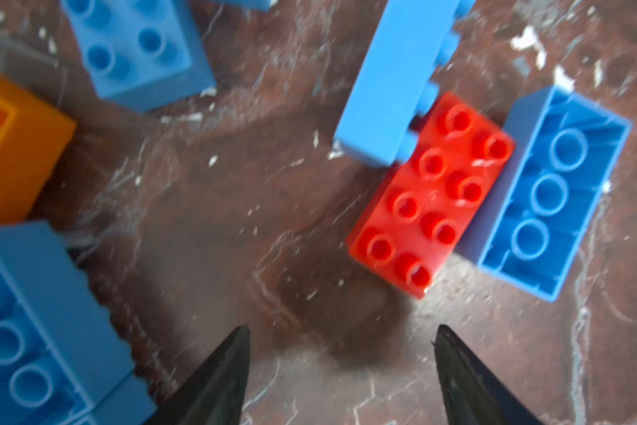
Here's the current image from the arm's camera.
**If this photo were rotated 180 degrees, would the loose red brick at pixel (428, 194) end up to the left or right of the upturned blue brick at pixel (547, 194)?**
right

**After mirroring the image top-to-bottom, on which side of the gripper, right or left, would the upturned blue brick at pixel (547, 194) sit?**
right

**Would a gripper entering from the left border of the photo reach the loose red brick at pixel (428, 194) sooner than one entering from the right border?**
no

